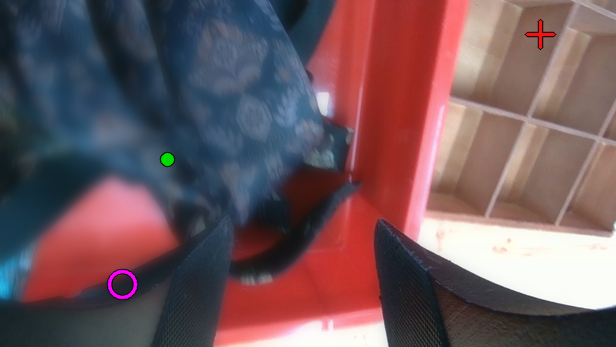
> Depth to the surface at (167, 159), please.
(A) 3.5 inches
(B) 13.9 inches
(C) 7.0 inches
C
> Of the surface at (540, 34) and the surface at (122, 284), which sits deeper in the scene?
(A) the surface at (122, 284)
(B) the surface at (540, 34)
B
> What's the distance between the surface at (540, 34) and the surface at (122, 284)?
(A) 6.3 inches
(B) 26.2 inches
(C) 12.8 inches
C
